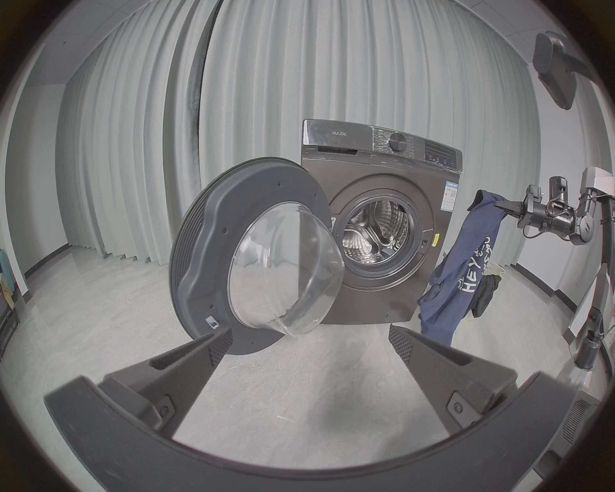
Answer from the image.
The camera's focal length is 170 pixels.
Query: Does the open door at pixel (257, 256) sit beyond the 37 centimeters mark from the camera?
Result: no
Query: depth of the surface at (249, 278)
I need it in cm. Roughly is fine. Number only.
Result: 27
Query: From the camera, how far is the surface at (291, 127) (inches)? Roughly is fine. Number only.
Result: 33
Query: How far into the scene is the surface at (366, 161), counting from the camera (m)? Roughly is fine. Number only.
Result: 0.47
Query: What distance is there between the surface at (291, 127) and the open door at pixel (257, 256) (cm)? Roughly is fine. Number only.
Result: 91
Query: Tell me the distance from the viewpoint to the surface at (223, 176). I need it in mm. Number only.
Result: 217
